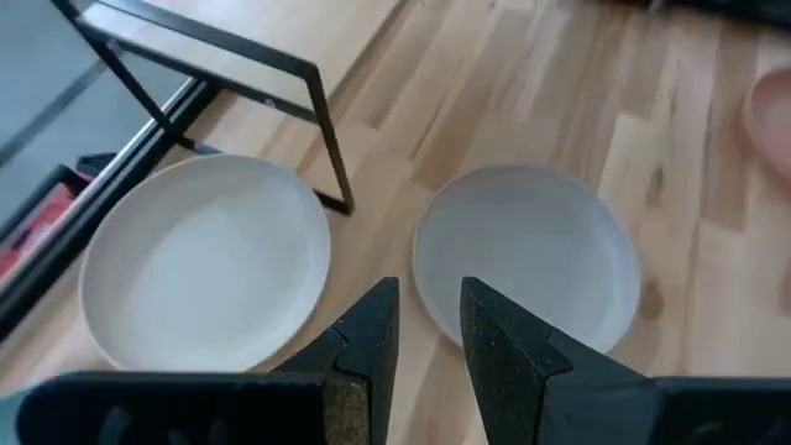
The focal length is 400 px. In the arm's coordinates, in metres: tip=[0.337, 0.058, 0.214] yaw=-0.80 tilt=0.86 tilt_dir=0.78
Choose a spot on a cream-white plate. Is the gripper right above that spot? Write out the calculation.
Cream-white plate: pixel (203, 258)
Where the gripper would land: (417, 395)
Error right in the picture ≈ -0.187 m
Error up in the picture ≈ 0.112 m
Picture right, in the arm's axes = (cos(yaw), sin(yaw)) = (cos(-0.80), sin(-0.80)) = (0.697, -0.717)
Picture up, in the arm's axes = (-sin(yaw), cos(yaw)) = (0.717, 0.697)
Move = error right × picture right + error up × picture up = -0.187 × (0.697, -0.717) + 0.112 × (0.717, 0.697) = (-0.050, 0.212) m
Target = tip + move = (0.337, 0.058) + (-0.050, 0.212) = (0.287, 0.270) m
Distance to move = √((-0.050)² + 0.212²) = 0.218 m
Lined up (within 0.02 m)? 0.218 ≥ 0.02, so no
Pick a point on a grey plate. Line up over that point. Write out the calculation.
Grey plate: pixel (525, 252)
Where the gripper would land: (417, 395)
Error right in the picture ≈ 0.100 m
Error up in the picture ≈ 0.117 m
Picture right, in the arm's axes = (cos(yaw), sin(yaw)) = (cos(-0.80), sin(-0.80)) = (0.697, -0.717)
Picture up, in the arm's axes = (-sin(yaw), cos(yaw)) = (0.717, 0.697)
Move = error right × picture right + error up × picture up = 0.100 × (0.697, -0.717) + 0.117 × (0.717, 0.697) = (0.154, 0.010) m
Target = tip + move = (0.337, 0.058) + (0.154, 0.010) = (0.491, 0.068) m
Distance to move = √(0.154² + 0.010²) = 0.154 m
Lined up before the move (within 0.02 m)? 0.154 ≥ 0.02, so no
